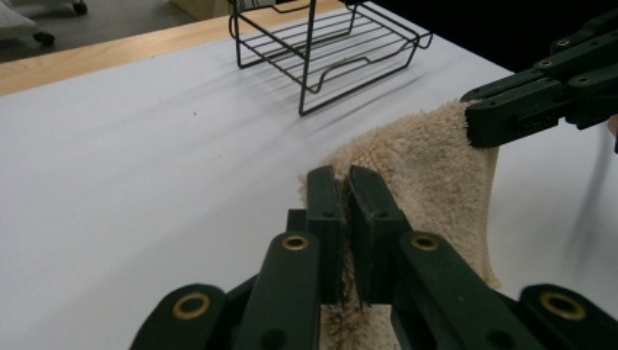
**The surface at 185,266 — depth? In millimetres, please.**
203 millimetres

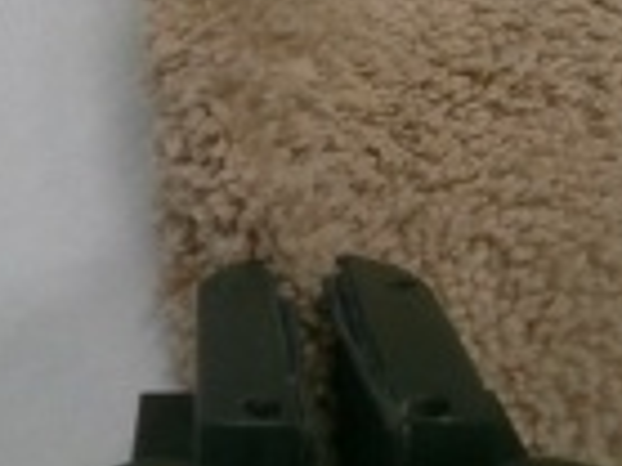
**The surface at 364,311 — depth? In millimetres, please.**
88 millimetres

